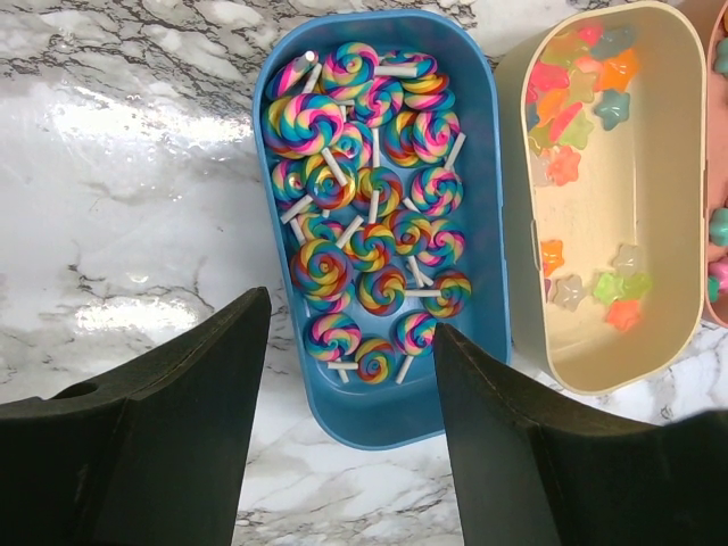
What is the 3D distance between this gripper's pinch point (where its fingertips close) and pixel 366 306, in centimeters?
8.0

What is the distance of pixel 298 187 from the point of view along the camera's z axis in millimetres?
204

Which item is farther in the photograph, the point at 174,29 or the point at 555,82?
the point at 555,82

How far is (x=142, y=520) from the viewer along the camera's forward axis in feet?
0.229

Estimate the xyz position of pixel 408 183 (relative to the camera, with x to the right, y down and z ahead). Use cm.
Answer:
(2.1, -4.8, 22.5)

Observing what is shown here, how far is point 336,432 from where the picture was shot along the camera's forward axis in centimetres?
20.7

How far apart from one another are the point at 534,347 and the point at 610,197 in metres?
0.102

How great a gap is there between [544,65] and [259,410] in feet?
0.745

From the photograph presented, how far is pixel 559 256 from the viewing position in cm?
25.6

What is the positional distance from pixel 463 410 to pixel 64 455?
0.262ft

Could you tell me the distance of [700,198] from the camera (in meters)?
0.230

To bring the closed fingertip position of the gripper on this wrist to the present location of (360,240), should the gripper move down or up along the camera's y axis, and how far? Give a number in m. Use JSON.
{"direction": "up", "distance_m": 0.037}

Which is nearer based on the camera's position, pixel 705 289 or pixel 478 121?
pixel 478 121

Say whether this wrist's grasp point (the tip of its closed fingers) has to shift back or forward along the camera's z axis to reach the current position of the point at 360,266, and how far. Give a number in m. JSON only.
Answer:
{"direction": "forward", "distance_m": 0.070}

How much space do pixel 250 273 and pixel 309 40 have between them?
0.357 feet

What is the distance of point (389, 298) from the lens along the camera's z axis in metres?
0.230

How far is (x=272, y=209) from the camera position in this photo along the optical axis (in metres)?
0.174

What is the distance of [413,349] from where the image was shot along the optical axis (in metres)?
0.242

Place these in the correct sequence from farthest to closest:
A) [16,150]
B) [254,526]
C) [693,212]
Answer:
[254,526] → [693,212] → [16,150]

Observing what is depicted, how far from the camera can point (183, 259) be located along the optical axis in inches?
8.34

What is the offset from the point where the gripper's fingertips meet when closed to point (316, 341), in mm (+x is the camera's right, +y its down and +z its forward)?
(-19, 13, 77)

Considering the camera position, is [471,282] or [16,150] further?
[471,282]

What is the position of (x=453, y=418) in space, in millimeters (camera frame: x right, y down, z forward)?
(23, 37, 117)

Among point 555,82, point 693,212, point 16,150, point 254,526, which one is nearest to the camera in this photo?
point 16,150

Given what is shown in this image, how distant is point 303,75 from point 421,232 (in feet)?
0.295

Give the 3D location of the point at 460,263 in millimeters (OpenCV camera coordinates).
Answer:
(50, -8, 240)

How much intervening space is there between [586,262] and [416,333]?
0.375 ft
